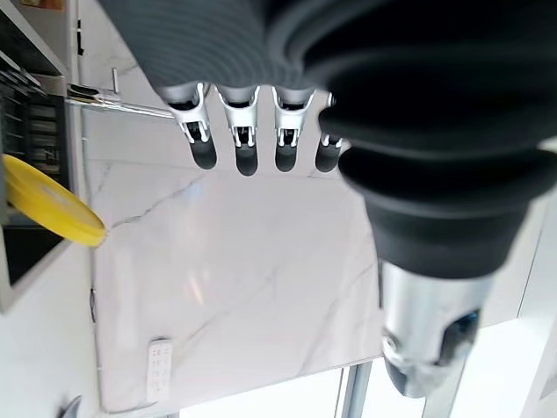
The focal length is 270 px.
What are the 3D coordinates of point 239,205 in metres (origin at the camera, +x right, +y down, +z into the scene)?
(-0.125, -0.012, 0.868)

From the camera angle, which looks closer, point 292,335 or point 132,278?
point 132,278

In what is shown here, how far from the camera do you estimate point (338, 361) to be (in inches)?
45.12

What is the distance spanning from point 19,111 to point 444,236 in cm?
69.1

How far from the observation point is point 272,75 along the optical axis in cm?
6.9

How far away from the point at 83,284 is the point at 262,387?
0.745 metres

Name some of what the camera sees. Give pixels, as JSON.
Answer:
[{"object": "yellow plate", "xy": [49, 204]}]

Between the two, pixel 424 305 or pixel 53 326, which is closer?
pixel 424 305

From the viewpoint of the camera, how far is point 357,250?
106.5 cm

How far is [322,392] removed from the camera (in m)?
1.424

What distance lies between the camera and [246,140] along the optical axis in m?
0.161

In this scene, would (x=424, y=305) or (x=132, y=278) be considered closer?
(x=424, y=305)

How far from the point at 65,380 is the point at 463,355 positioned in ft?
2.322

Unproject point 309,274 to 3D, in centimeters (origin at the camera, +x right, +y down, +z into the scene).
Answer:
(11.8, 24.8, 101.3)

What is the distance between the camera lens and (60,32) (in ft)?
1.809

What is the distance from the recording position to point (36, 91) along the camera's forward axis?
0.508m

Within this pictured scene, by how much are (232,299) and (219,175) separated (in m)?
0.421

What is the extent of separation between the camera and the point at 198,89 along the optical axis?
0.357ft
